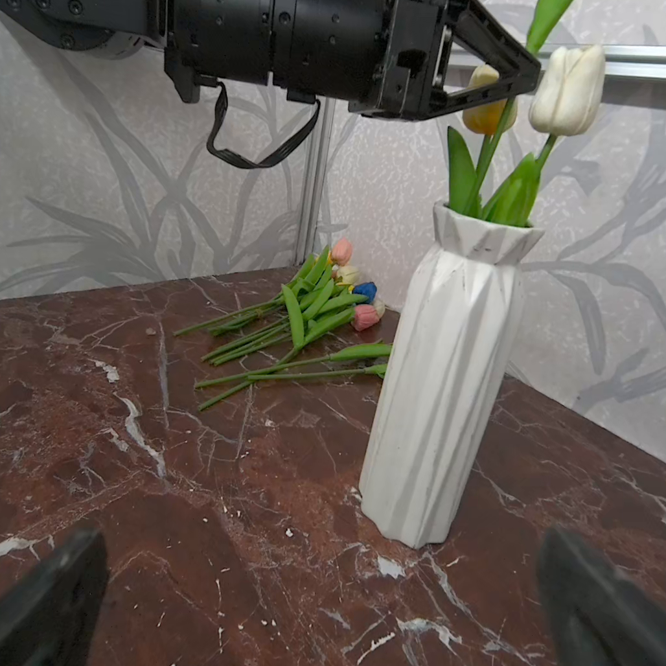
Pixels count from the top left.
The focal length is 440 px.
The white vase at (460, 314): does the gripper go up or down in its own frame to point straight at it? Down.
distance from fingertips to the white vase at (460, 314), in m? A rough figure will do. About 0.22 metres.
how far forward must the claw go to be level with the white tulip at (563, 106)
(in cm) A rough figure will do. About 19 centimetres.
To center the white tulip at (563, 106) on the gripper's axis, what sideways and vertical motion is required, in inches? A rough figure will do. Right by 5 inches and up by 3 inches.
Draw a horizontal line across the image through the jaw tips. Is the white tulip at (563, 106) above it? Yes.
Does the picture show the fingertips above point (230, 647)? Yes.
